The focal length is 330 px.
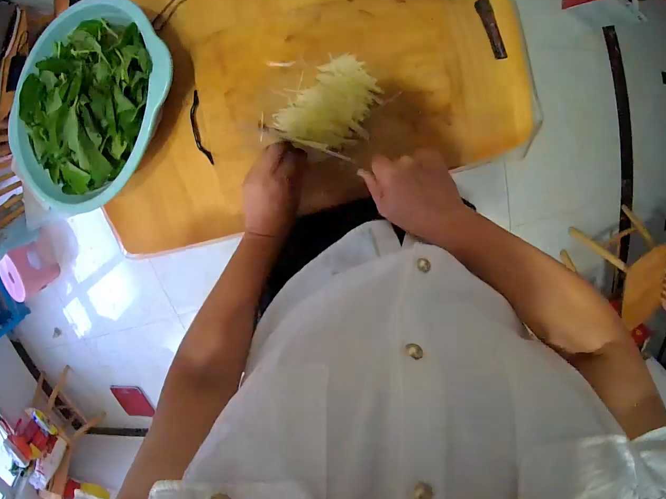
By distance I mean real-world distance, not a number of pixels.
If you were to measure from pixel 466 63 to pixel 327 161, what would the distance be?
265mm

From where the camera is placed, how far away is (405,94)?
16.08 inches

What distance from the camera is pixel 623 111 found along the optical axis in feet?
3.472

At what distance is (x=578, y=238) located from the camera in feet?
4.493

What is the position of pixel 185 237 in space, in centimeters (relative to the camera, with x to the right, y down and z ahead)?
(-24.4, -2.1, 49.9)

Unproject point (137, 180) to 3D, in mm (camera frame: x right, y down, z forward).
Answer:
(-326, -116, 459)

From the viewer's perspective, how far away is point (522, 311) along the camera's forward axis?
0.269 metres

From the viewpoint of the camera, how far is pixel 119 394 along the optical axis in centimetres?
188.0

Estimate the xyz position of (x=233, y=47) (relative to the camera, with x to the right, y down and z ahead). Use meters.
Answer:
(-0.146, -0.285, 0.378)

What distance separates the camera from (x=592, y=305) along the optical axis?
0.224 metres

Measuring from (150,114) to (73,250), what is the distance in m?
1.810

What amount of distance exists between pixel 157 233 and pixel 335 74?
0.383 m

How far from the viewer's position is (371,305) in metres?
0.217

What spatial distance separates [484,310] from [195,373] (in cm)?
27.6

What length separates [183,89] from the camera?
0.394m

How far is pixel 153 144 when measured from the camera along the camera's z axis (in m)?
0.432

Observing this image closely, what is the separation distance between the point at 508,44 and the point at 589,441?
0.557 meters
